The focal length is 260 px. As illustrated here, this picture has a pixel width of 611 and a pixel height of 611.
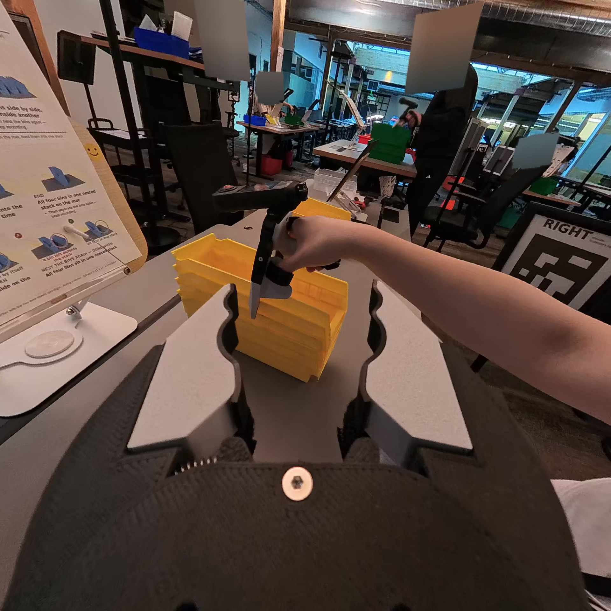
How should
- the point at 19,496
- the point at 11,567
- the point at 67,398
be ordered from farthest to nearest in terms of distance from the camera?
the point at 67,398 > the point at 19,496 > the point at 11,567

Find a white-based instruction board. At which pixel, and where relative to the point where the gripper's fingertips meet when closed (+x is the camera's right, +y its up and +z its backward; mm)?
[49,205], offset (-341, 120, -189)

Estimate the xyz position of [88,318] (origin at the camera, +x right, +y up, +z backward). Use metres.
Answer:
(-0.426, -0.026, -0.503)

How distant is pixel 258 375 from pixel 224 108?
543.0 cm

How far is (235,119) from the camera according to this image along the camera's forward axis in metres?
4.739

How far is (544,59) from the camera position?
439.9cm

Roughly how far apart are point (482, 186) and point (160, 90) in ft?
12.523

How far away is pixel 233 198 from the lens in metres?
0.336

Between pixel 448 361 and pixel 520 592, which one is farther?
pixel 448 361

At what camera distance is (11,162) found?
307 mm

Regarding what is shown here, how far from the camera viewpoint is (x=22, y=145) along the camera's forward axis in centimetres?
31.6

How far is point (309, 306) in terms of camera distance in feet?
1.206

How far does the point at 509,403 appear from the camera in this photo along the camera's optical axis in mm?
1460

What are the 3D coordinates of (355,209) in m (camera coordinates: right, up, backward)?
(0.291, 0.555, -1.488)

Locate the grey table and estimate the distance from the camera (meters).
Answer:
(291, 413), 0.425 meters

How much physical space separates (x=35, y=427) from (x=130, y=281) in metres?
0.359

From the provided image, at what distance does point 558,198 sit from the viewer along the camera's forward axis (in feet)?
11.088

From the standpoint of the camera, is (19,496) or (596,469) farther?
(596,469)

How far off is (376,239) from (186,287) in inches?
12.64
